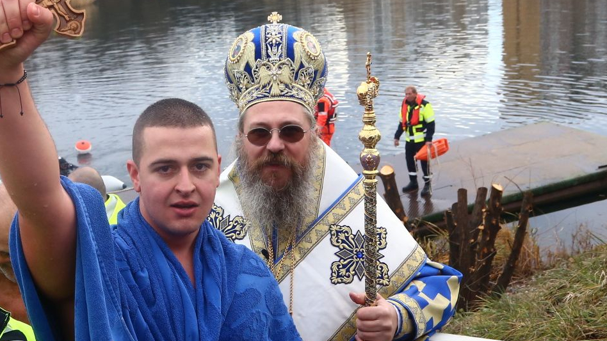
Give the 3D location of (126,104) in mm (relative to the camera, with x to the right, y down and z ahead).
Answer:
(-5360, -2014, 22906)

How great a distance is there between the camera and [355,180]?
2.99 metres

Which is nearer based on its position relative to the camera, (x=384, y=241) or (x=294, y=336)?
(x=294, y=336)

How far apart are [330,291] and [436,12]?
3410cm

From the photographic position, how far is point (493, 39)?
28523 millimetres

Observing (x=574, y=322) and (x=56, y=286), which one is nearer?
(x=56, y=286)

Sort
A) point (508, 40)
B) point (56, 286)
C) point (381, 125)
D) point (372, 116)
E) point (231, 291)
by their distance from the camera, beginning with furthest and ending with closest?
point (508, 40) > point (381, 125) > point (372, 116) > point (231, 291) > point (56, 286)

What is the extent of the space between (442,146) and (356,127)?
6.10 meters

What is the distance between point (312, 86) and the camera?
308cm

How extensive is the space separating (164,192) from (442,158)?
12.2 metres

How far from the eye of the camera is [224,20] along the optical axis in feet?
130

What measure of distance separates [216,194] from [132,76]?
2551 centimetres

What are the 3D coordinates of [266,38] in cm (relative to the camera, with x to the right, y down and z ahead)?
(-15, -52, 303)

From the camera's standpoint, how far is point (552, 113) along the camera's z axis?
62.7 feet

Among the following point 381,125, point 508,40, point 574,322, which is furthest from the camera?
point 508,40

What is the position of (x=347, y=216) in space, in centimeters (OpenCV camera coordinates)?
(15, 17, 287)

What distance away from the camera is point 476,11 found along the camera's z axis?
3464 cm

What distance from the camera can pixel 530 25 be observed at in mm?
30249

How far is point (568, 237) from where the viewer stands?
35.2 feet

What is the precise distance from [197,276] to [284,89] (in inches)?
41.8

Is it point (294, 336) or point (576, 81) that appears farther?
point (576, 81)

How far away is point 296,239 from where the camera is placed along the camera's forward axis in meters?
2.84

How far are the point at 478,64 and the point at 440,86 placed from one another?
10.4 feet
